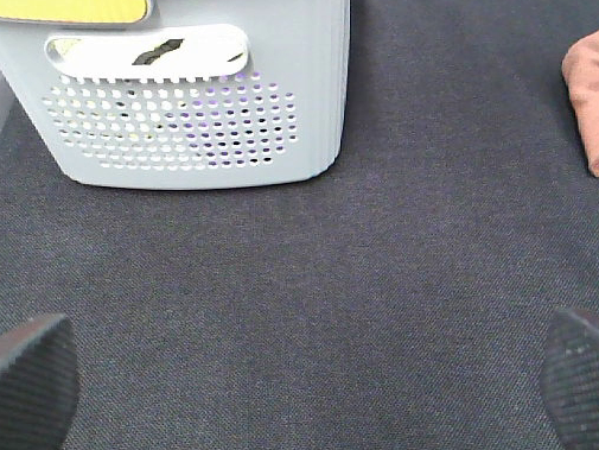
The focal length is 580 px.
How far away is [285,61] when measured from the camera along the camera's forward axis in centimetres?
33.8

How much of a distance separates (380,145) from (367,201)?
0.187 ft

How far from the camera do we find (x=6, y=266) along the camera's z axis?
0.409m

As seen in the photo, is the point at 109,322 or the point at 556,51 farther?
the point at 556,51

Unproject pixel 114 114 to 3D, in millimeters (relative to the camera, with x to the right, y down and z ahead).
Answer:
(-117, -70, 372)

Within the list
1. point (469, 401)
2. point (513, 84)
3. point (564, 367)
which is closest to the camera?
point (564, 367)

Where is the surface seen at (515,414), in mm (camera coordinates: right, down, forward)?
(119, 104, 329)

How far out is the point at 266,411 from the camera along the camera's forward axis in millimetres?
337

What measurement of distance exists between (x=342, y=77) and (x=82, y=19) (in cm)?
16.4

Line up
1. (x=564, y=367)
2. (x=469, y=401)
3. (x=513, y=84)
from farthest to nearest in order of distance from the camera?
1. (x=513, y=84)
2. (x=469, y=401)
3. (x=564, y=367)

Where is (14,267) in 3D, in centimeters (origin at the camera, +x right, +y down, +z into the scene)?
(-19.4, 2.9, 40.8)

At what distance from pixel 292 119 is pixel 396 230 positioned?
106 millimetres

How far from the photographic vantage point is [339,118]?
0.405 meters

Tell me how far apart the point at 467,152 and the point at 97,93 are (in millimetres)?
267

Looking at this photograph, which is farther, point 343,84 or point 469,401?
point 343,84

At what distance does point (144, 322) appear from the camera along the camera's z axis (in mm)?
377

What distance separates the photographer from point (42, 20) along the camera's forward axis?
306 millimetres

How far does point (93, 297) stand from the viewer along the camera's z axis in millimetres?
390

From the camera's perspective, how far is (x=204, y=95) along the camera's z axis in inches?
13.99

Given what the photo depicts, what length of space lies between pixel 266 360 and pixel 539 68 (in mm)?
343

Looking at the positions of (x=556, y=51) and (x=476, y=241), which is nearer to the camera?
(x=476, y=241)

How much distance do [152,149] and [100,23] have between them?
0.107 meters

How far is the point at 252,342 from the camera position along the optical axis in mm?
362
